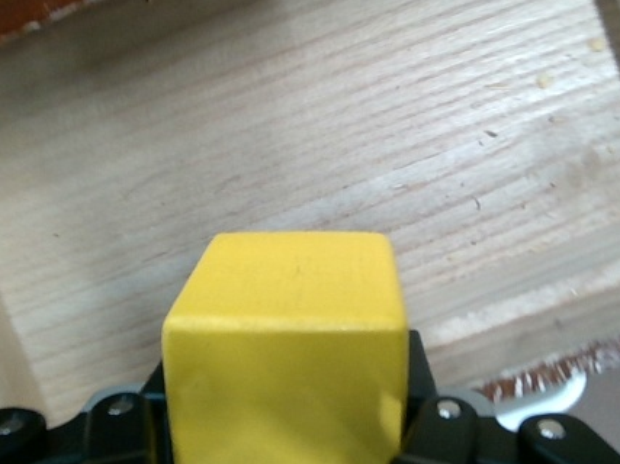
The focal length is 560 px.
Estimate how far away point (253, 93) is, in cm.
24.2
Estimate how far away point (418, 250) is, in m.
0.243
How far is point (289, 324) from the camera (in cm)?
11.0
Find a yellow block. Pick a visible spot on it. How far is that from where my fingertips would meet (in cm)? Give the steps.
Where the fingertips would meet: pixel (303, 360), depth ≈ 16.4 cm
Yellow block: pixel (286, 326), depth ≈ 11.0 cm
Forward = object depth - fingertip depth = 11.0 - 16.4 = -5.4 cm
Right of the fingertips ≈ 0.0 cm
Down from the fingertips ≈ -2.6 cm
Total distance = √(forward² + right² + down²) = √((-5.4)² + 0.0² + (-2.6)²) = 6.0 cm
